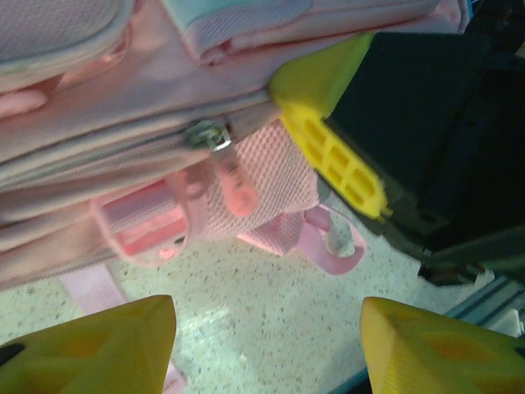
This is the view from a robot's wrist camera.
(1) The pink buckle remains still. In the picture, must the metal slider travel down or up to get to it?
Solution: down
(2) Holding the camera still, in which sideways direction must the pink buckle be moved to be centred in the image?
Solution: right
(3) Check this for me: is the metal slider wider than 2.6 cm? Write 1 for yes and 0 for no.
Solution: 0
